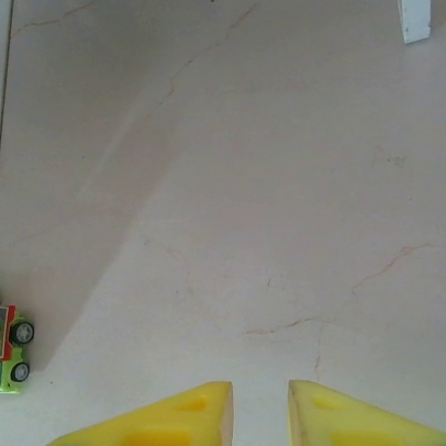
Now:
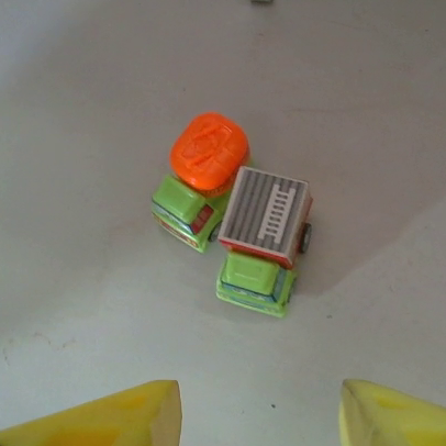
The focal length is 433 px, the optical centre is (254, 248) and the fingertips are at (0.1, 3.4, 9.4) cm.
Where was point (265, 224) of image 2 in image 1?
out of view
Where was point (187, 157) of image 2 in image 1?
out of view
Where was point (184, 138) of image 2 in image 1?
out of view
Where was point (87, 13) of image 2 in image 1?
out of view
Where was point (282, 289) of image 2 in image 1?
[1, 375]
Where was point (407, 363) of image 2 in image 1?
[98, 401]
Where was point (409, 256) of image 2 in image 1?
[90, 323]
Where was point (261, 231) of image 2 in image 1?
out of view
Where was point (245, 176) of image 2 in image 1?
out of view
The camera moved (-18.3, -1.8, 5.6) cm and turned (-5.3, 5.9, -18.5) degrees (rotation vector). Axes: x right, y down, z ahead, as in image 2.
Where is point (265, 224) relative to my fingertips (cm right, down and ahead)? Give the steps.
In image 1: out of view, so can't triangulate
Estimated depth ≈ 15.0 cm
Right of the camera = (x - centre x) · depth / focal length = (265 - 254) · 15.0 / 433 = 0.4 cm
Down from the camera = (y - centre y) · depth / focal length = (224 - 248) · 15.0 / 433 = -0.8 cm
Offset = (right, down, depth) - fingertips = (0.4, -0.8, 15.0) - (0.1, 3.4, 9.4) = (0.3, -4.2, 5.6) cm
Between the fingers? no
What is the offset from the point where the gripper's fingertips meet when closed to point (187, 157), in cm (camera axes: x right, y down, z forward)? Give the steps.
In image 1: out of view, so can't triangulate
Estimated depth ≈ 16.1 cm
Right of the camera = (x - centre x) · depth / focal length = (187 - 254) · 16.1 / 433 = -2.5 cm
Down from the camera = (y - centre y) · depth / focal length = (157 - 248) · 16.1 / 433 = -3.4 cm
Offset = (right, down, depth) - fingertips = (-2.5, -3.4, 16.1) - (0.1, 3.4, 9.4) = (-2.6, -6.8, 6.7) cm
Between the fingers? no
